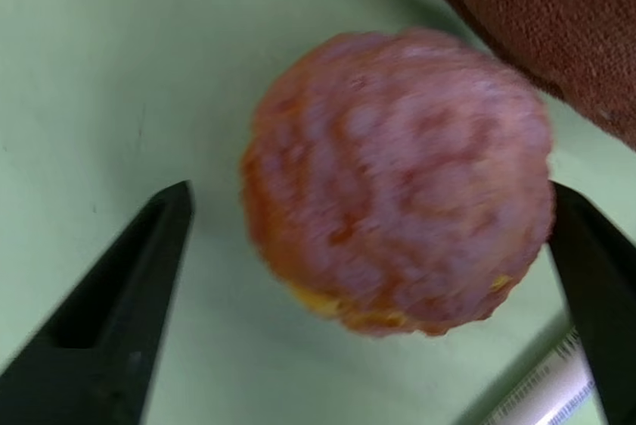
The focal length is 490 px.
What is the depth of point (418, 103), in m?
0.090
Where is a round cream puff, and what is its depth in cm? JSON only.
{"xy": [399, 179], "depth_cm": 8.9}
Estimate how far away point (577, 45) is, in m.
0.095
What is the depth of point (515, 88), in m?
0.096
